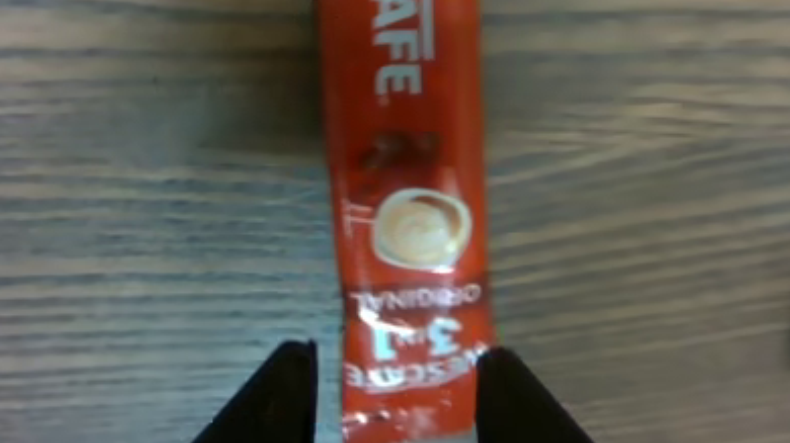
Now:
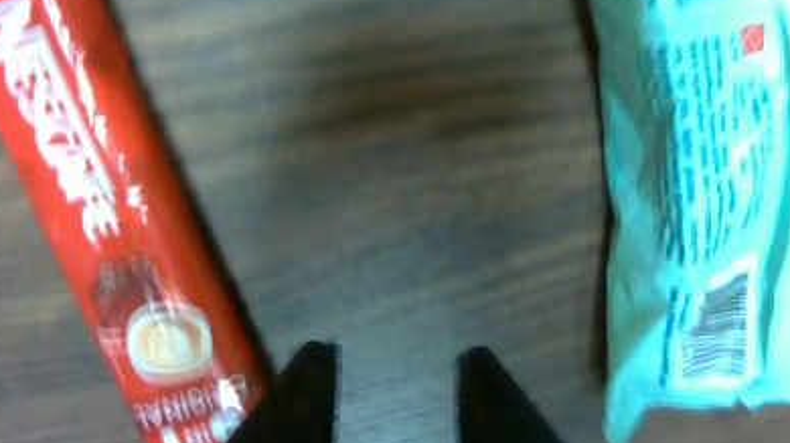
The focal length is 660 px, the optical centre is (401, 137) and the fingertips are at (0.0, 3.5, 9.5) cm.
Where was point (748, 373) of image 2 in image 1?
out of view
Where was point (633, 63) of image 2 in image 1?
out of view
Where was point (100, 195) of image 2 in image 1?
[411, 57]
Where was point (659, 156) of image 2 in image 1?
out of view
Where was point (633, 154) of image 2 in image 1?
out of view
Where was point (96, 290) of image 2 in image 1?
[364, 158]
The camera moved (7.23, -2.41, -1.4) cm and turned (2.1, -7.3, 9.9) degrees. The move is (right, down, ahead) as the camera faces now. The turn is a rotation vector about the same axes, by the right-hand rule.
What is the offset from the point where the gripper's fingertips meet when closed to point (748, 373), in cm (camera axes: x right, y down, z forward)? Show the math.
Match in image 1: out of view, so can't triangulate
Depth ≈ 13.0 cm
Right of the camera = (x − centre x) × depth ÷ focal length = (748 − 401) × 13.0 ÷ 660 = 6.8 cm
Down from the camera = (y − centre y) × depth ÷ focal length = (373 − 137) × 13.0 ÷ 660 = 4.6 cm
From the fingertips = (right, down, depth) − fingertips = (6.8, 4.6, 13.0) − (0.0, 3.5, 9.5) = (6.8, 1.1, 3.5) cm
Between the fingers? no
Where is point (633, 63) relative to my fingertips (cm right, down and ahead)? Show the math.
Match in image 1: out of view, so can't triangulate
Depth ≈ 11.5 cm
Right of the camera = (x − centre x) × depth ÷ focal length = (633 − 401) × 11.5 ÷ 660 = 4.0 cm
Down from the camera = (y − centre y) × depth ÷ focal length = (63 − 137) × 11.5 ÷ 660 = -1.3 cm
From the fingertips = (right, down, depth) − fingertips = (4.0, -1.3, 11.5) − (0.0, 3.5, 9.5) = (4.0, -4.8, 2.0) cm
Between the fingers? no
